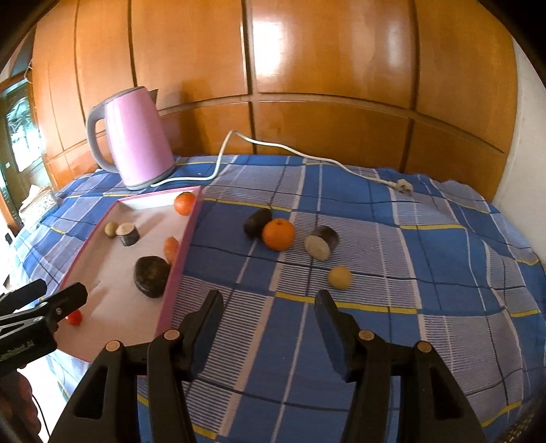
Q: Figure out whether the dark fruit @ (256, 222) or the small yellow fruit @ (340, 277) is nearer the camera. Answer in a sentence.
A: Between the small yellow fruit @ (340, 277) and the dark fruit @ (256, 222), the lens is nearest to the small yellow fruit.
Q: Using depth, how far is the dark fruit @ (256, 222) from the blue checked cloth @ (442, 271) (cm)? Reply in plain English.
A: Straight-line distance, the dark fruit @ (256, 222) to the blue checked cloth @ (442, 271): 26.9 centimetres.
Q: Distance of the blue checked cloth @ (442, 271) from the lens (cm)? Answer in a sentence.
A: The distance between the lens and the blue checked cloth @ (442, 271) is 21.5 centimetres.
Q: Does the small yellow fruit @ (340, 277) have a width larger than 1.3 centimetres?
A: yes
